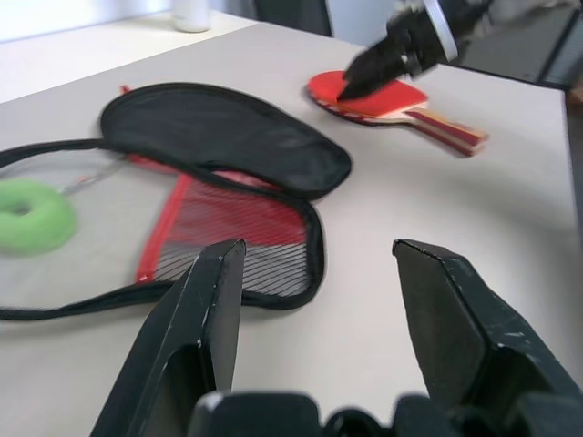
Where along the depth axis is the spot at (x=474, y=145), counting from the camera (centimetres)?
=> 39.6 centimetres
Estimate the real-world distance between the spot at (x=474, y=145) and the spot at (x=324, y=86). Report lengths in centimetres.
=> 21.1 centimetres
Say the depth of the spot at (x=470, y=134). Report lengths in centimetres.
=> 40.4 centimetres
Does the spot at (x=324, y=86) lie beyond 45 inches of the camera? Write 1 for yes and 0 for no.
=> 0
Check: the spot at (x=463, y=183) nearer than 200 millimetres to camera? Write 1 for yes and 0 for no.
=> 0
